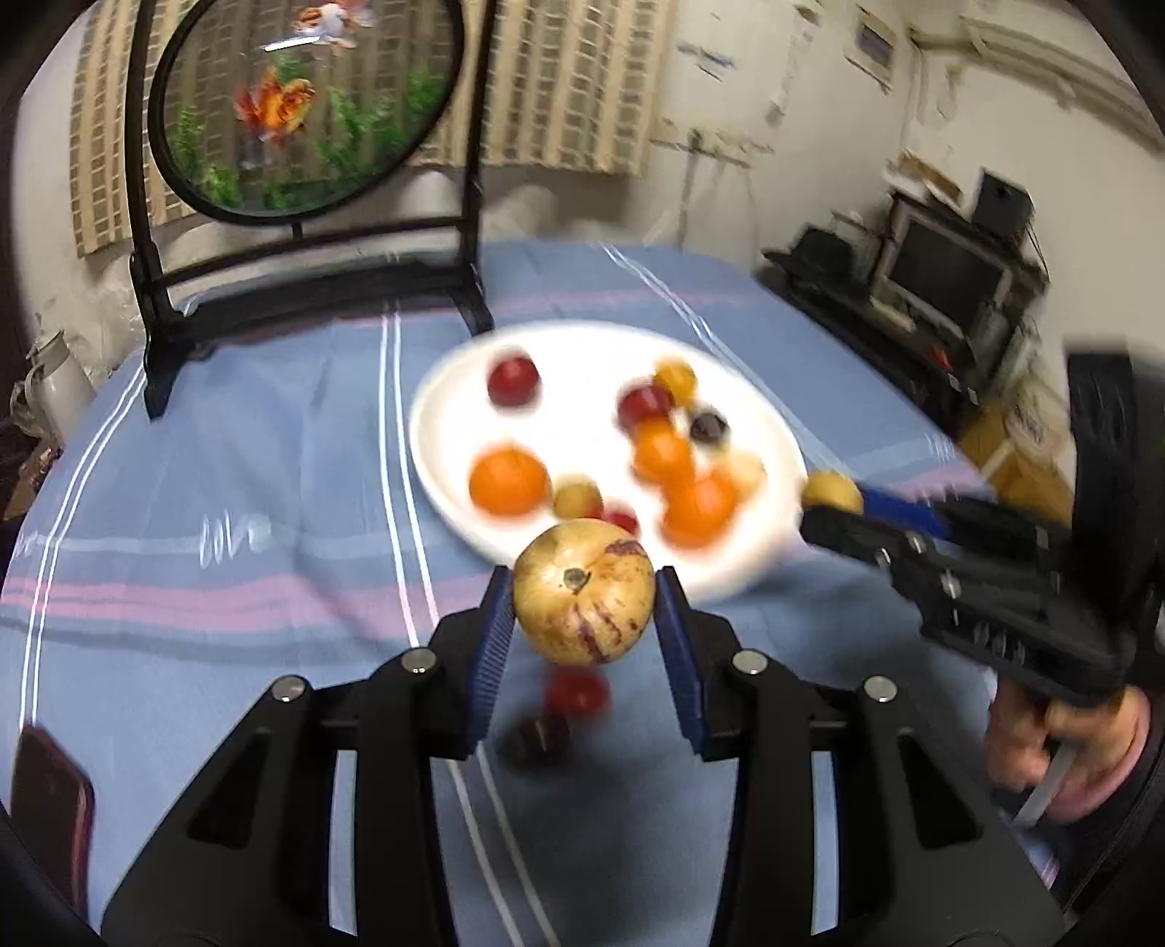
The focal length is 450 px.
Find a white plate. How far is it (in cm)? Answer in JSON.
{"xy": [588, 363], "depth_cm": 36.1}
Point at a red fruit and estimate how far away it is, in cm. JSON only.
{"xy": [576, 692], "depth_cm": 16.2}
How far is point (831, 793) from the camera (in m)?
0.14
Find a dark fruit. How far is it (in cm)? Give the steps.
Location: (511, 386)
Opposite edges: (488, 380), (539, 380)
Span in pixels = 539 - 488 = 51 px
Physical span ~ 3.5 cm
Depth = focal length * physical span / span in pixels = 450 * 3.5 / 51 = 30.9 cm
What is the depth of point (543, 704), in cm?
17.6
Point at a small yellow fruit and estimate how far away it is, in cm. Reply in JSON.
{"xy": [827, 488], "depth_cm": 15.8}
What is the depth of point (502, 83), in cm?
66.9
